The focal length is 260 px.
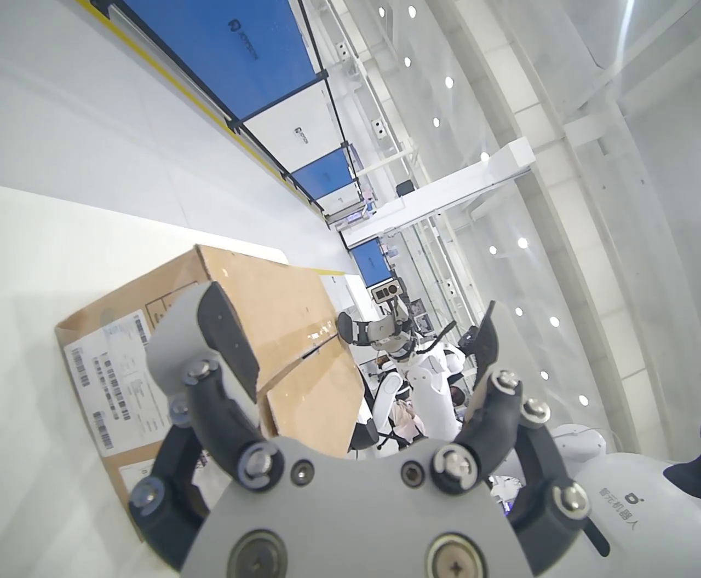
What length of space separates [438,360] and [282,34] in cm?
274.0

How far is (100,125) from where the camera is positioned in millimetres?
1097

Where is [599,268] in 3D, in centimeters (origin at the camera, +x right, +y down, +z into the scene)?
(432.2, -36.6, 449.1)

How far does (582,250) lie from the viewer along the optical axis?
452.9cm

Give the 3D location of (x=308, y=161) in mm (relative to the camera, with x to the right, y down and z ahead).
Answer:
(-744, -1910, 3867)

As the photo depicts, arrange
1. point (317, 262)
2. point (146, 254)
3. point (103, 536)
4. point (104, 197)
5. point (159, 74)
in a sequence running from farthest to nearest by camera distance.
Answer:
1. point (317, 262)
2. point (159, 74)
3. point (104, 197)
4. point (146, 254)
5. point (103, 536)

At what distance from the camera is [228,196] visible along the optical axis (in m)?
2.085

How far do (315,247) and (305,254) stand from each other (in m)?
0.642

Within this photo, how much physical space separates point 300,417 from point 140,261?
290mm

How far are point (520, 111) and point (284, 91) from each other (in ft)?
13.639

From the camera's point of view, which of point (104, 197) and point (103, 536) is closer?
point (103, 536)

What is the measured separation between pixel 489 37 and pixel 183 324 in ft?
21.533

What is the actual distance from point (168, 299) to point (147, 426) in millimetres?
103

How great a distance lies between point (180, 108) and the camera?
186.4 cm

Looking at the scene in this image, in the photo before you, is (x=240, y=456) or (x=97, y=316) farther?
(x=97, y=316)

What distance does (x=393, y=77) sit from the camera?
6.169 metres

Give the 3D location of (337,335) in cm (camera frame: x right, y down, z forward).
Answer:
(-3.5, 8.0, 44.9)

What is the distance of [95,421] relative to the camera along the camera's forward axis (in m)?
0.205

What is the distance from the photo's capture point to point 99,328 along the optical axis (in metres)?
0.201

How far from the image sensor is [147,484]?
2.49 inches

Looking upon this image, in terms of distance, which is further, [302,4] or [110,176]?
[302,4]

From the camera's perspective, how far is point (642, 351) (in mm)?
4363

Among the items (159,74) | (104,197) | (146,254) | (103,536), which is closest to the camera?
(103,536)
